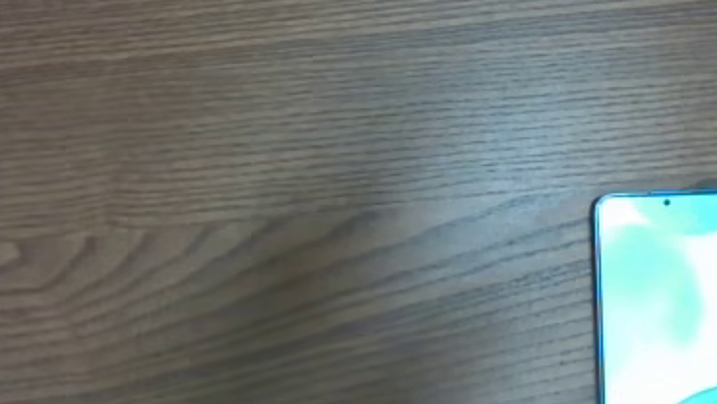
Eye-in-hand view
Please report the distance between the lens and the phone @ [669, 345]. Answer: 30 centimetres.
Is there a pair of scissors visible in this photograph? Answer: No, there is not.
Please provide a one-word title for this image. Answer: Woodgrain
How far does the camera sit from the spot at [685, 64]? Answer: 32 centimetres.
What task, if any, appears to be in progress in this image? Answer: No evident task.
